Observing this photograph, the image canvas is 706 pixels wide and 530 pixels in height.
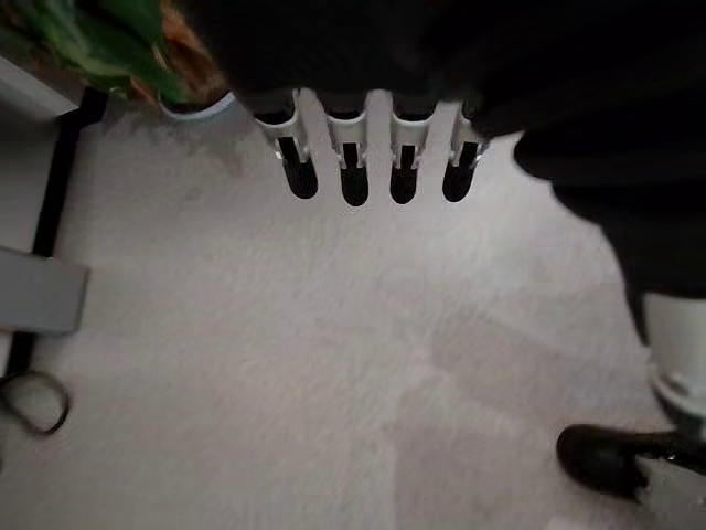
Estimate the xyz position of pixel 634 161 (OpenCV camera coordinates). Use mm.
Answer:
(54, -24, 68)

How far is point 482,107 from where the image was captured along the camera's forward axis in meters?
0.069

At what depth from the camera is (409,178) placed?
17.5cm

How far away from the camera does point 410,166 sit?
16.7 centimetres

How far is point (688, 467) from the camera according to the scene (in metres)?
0.202

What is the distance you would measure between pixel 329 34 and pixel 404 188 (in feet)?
0.421

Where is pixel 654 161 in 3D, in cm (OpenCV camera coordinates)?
(5.6, -2.3, 6.6)

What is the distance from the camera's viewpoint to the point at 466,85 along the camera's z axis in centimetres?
6.7

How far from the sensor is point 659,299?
0.379ft

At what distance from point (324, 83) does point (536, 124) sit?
0.139 ft

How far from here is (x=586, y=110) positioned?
0.061 m

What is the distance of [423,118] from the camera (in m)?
0.134

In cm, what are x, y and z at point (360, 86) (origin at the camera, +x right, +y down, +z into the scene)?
(0.0, -3.7, 6.5)

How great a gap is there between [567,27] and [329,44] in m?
0.036

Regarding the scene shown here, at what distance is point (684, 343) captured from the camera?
0.401ft
